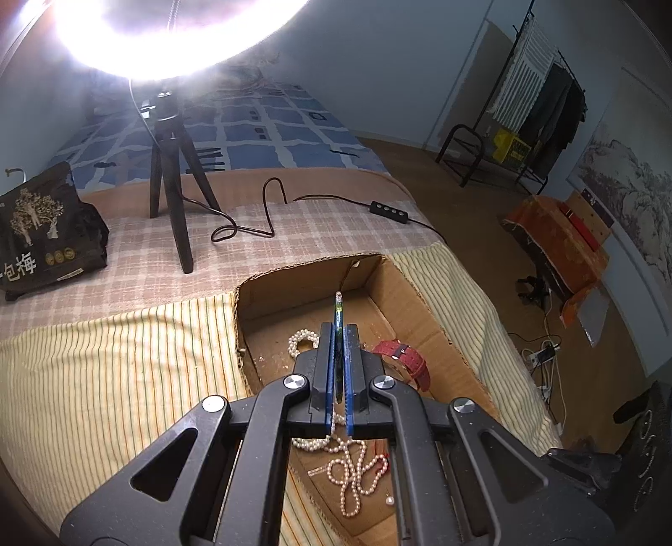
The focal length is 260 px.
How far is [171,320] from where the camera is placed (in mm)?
219

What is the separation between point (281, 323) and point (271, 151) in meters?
0.435

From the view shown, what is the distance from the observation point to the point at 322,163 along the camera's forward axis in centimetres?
55.1

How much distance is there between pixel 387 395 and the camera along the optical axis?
0.074m

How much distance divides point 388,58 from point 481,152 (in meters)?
0.867

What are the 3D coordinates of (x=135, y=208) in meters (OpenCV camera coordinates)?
(-0.311, -0.088, 0.306)

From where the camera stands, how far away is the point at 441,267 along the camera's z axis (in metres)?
0.383

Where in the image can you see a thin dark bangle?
[339, 308]

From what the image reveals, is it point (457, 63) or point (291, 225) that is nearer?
point (291, 225)

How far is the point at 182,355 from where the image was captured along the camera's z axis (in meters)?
0.205

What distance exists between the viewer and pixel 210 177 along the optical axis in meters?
0.396

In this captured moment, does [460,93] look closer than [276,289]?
No

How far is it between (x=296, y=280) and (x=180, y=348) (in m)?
0.136

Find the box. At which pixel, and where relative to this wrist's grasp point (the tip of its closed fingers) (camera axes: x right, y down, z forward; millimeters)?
[310,265], offset (-24, -35, 111)

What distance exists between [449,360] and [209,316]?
0.247 metres

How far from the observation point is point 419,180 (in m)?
1.454

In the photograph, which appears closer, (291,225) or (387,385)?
(387,385)

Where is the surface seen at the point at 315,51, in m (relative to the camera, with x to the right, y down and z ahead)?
(-0.123, -1.226, 1.113)

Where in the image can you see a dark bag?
(46, 231)

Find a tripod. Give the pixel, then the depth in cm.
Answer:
(168, 168), 21.6 cm

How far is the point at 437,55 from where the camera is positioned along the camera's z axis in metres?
1.270
